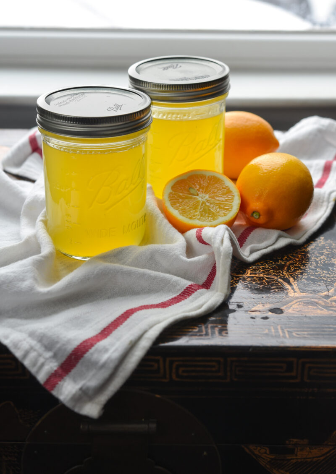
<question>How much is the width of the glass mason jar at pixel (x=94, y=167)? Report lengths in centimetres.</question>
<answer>Maybe 8.2 cm.</answer>
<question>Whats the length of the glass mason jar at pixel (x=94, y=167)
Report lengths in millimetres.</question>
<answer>Somewhere around 136 mm.</answer>
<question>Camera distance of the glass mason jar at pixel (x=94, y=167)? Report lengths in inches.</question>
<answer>The depth is 23.8 in.</answer>
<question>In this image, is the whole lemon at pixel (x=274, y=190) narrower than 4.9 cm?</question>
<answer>Nope</answer>
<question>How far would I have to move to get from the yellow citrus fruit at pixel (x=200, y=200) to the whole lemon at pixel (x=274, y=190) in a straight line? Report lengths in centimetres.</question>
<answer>Somewhere around 6.7 cm.</answer>
